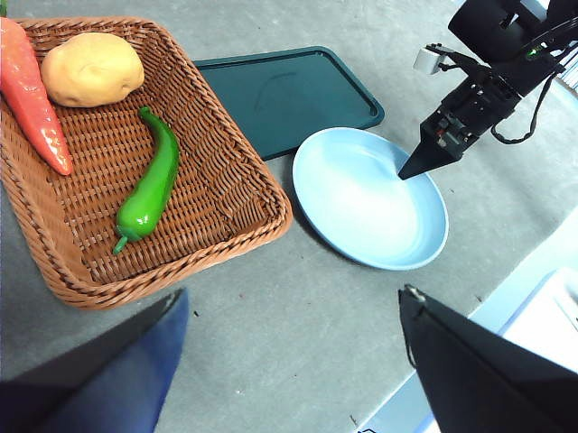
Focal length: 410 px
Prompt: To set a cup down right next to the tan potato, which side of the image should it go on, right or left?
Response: left

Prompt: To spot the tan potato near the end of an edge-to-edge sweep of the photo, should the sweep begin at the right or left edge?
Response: right

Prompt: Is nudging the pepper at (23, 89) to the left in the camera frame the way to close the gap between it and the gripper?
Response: no

